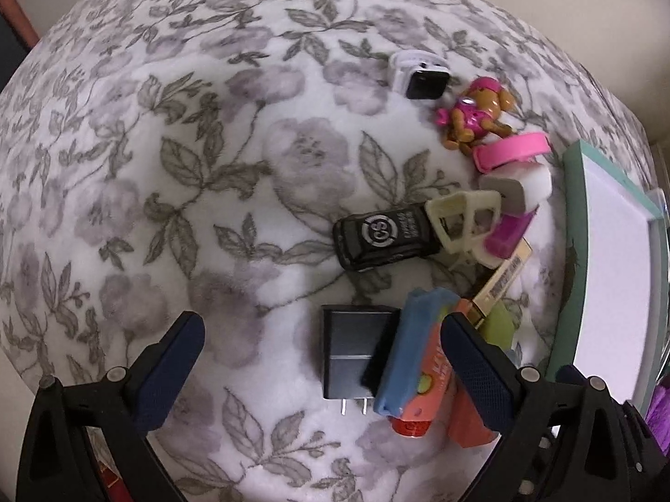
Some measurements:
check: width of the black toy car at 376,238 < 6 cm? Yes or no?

yes

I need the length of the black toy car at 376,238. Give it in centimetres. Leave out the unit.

5.7

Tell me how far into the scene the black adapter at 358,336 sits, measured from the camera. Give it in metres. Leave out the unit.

0.132

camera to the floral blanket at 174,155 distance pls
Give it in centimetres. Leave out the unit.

18.4

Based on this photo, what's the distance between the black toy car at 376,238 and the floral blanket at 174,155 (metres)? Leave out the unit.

0.155

